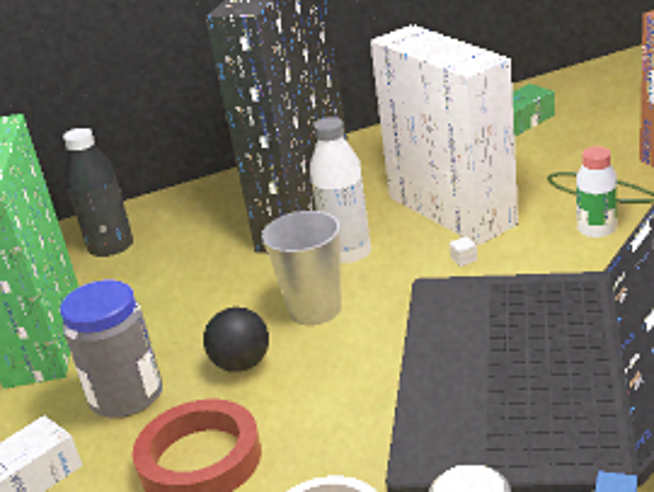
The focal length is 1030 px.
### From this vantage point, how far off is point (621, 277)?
39.2 inches

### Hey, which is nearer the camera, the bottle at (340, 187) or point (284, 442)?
point (284, 442)

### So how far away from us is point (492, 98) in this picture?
42.2 inches

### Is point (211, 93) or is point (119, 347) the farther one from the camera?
point (211, 93)

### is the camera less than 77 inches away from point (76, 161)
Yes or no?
yes

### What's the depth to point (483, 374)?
36.9 inches

